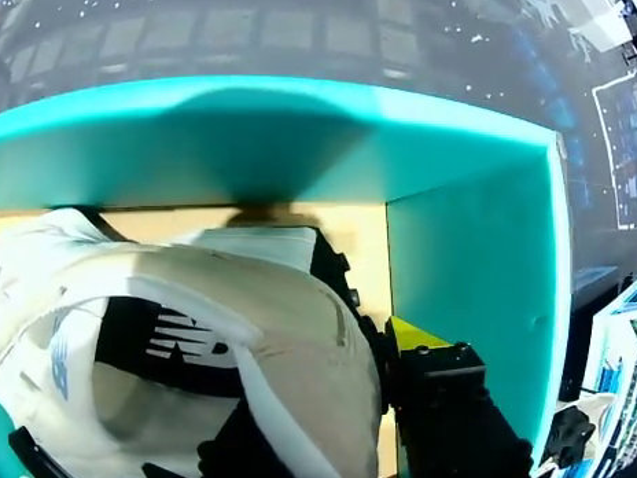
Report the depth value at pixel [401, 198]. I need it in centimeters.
That's 18 cm.
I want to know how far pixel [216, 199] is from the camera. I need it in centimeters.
Around 16 cm.
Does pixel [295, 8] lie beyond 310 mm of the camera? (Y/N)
N
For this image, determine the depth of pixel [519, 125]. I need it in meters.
Maybe 0.07 m.
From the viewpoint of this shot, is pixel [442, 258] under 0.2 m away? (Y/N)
Y
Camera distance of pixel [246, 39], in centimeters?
19 cm, roughly.
